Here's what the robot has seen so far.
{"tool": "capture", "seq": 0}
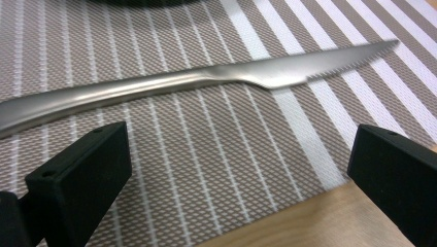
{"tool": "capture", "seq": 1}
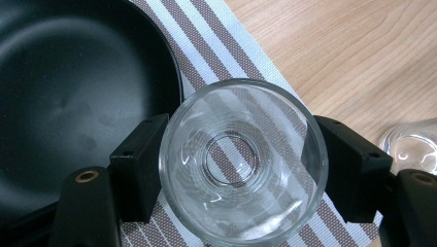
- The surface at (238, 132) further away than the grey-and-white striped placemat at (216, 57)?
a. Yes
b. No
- b
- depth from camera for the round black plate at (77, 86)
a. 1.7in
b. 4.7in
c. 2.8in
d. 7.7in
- d
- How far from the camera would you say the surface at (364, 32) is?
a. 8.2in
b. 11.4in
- a
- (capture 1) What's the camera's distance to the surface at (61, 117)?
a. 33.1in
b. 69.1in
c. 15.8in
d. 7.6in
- d
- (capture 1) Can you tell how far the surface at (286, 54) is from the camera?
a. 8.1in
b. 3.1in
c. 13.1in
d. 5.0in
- a
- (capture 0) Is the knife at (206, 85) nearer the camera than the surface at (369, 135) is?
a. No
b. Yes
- a
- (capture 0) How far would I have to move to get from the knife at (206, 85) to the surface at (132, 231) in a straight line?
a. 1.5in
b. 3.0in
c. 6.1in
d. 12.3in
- b
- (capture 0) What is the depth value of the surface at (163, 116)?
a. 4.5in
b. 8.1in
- a
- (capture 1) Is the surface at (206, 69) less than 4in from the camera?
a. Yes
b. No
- b
